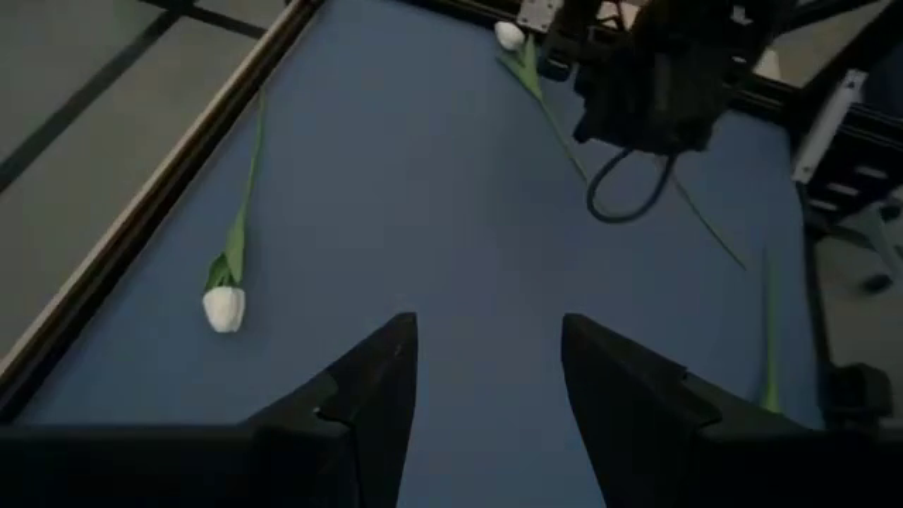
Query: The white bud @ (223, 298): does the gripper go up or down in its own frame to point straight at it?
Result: down
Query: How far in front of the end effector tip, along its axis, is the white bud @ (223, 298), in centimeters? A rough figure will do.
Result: about 27 cm
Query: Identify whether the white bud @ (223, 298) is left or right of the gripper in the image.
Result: left
